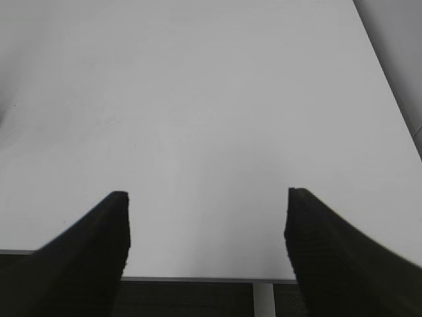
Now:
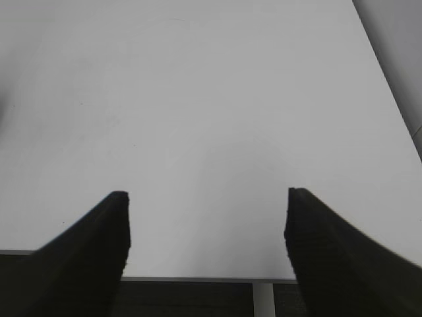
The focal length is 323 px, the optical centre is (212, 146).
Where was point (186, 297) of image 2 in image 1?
[187, 296]
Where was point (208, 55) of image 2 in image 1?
[208, 55]
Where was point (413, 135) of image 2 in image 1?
[413, 135]
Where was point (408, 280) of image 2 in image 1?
on the gripper
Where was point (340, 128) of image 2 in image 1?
[340, 128]
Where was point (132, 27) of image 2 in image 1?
[132, 26]
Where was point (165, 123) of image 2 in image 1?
[165, 123]
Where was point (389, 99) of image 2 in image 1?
[389, 98]
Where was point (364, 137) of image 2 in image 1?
[365, 136]
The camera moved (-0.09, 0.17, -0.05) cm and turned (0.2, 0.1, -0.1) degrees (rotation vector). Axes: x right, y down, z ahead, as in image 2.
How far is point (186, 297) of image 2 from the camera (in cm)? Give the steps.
Same point in image 1: (187, 296)
Lens distortion: small
With the camera's turn undone = (187, 296) rotated by (-0.2, -0.1, 0.1) degrees = (186, 297)
Disparity in x = 186 - 186 = 0 px, too small to triangulate
Depth ≈ 98.1 cm
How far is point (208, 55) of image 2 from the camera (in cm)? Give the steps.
Same point in image 1: (208, 55)
Lens distortion: small
With the camera's turn undone = (208, 55) rotated by (-0.2, -0.1, 0.1) degrees = (208, 56)
Disparity in y = 56 - 55 = 1 px, too small to triangulate
Depth ≈ 50.8 cm
